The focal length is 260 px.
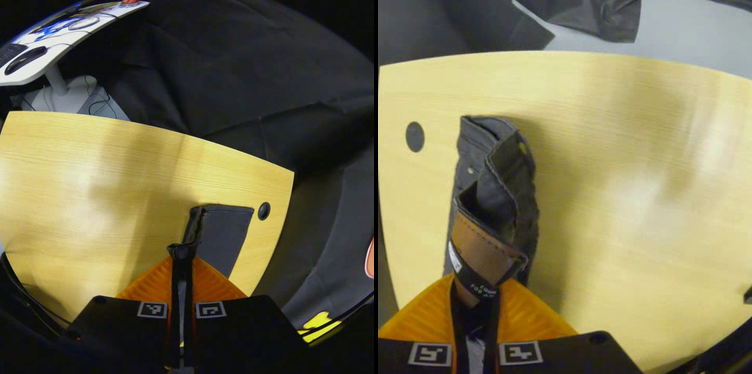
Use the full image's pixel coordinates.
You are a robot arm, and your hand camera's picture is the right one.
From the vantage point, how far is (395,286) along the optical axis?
1.802ft

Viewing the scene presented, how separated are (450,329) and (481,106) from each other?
0.290m

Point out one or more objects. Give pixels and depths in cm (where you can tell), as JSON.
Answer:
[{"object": "jeans", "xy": [494, 194]}, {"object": "table", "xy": [660, 180], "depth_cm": 25.2}, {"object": "small white tag", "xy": [454, 258]}]

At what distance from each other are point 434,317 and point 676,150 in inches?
9.77

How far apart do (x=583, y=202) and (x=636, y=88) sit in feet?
0.491

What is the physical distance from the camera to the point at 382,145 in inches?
15.24

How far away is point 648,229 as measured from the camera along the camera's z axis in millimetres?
270

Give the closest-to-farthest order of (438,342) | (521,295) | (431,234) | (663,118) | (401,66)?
(438,342)
(521,295)
(663,118)
(401,66)
(431,234)

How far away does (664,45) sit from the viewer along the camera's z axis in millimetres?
839

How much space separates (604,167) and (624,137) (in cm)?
4.2

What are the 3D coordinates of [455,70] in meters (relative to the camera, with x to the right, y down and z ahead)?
(-0.140, -0.184, 0.289)

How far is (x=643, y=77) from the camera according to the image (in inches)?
8.91

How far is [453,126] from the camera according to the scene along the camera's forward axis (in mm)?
316

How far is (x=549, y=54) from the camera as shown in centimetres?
24.8

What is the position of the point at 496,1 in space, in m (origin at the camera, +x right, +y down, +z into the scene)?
(-0.148, -0.668, 0.578)

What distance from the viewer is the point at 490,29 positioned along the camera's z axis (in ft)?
2.013

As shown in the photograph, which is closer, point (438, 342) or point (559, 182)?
point (438, 342)

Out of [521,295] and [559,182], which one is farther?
[559,182]
